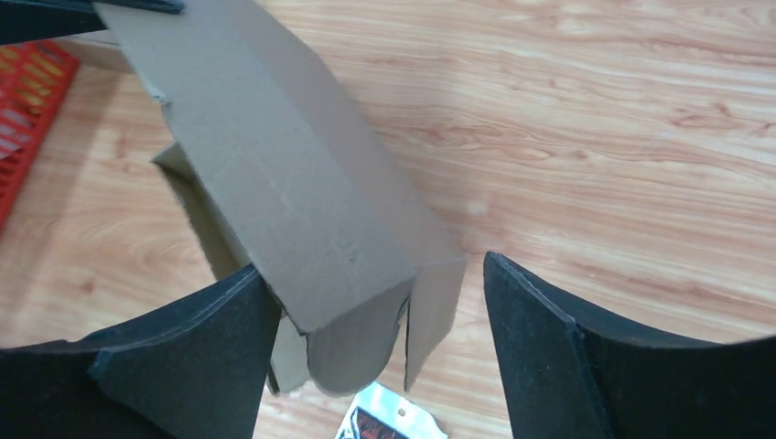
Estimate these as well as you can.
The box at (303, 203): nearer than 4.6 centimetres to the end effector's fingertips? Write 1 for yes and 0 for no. 1
